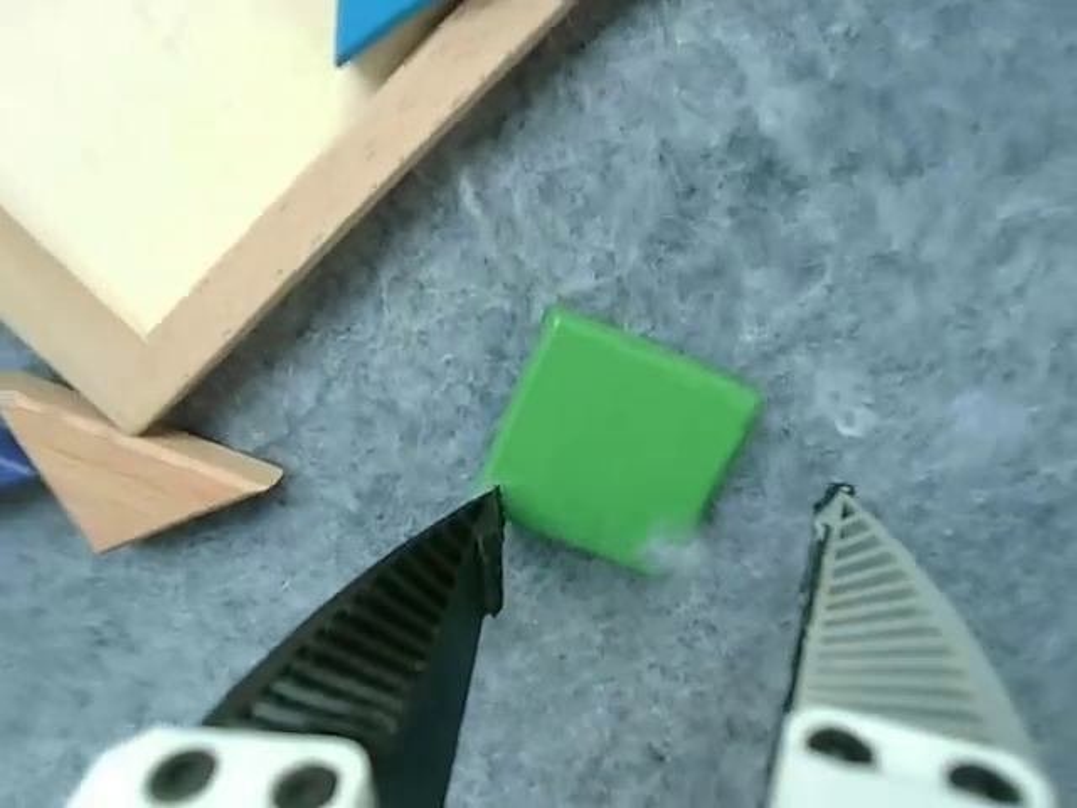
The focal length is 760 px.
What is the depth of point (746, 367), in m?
0.121
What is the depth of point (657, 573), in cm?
13.2
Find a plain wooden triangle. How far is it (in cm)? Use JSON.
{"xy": [125, 487], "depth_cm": 12.4}
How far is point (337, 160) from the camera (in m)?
0.108
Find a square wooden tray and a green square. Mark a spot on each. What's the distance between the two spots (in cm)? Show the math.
Square wooden tray: at (192, 152), depth ≈ 11.5 cm
Green square: at (618, 438), depth ≈ 11.8 cm
Offset across the image ≈ 7.8 cm
Depth offset = 11.8 - 11.5 = 0.3 cm
Total distance = √(offset across the image² + depth offset²) = √(7.8² + 0.3²) = 7.8 cm
